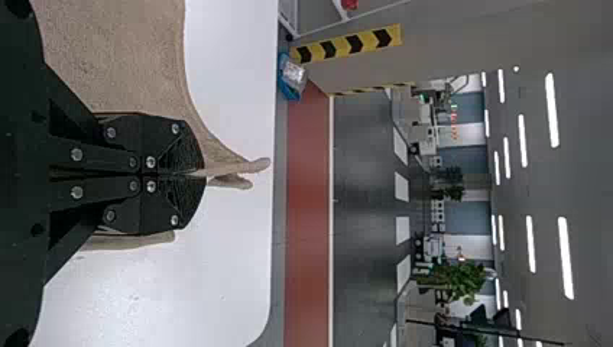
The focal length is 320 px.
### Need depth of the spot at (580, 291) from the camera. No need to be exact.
About 4.5 metres.

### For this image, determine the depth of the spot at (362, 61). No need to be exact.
About 2.3 metres.

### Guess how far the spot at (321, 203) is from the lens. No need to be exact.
About 2.9 metres.

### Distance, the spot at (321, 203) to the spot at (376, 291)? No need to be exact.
About 2.4 metres.

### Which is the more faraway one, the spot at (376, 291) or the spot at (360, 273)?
The spot at (376, 291).

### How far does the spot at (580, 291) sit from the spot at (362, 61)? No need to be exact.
About 4.9 metres.

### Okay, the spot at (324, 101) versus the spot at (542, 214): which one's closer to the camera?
The spot at (324, 101).

